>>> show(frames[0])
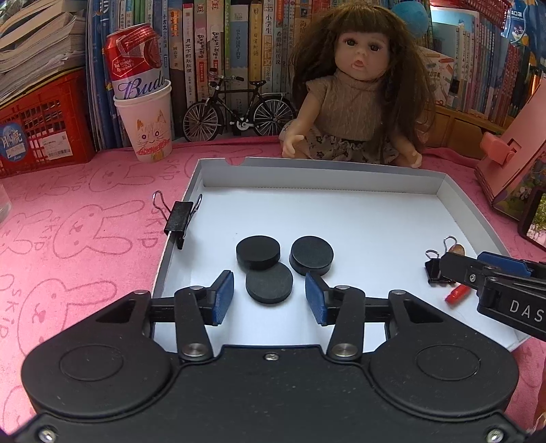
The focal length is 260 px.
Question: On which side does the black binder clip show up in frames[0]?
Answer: Left

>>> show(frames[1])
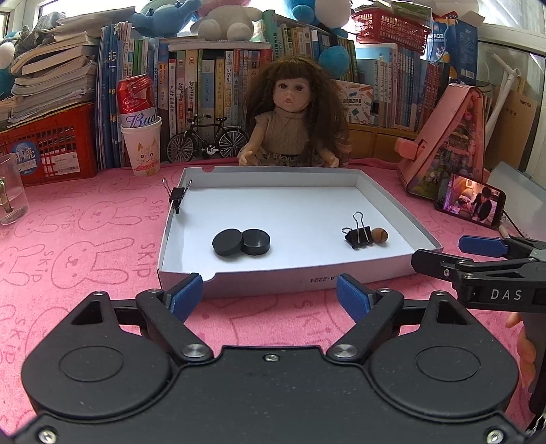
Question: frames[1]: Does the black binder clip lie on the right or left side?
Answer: Right

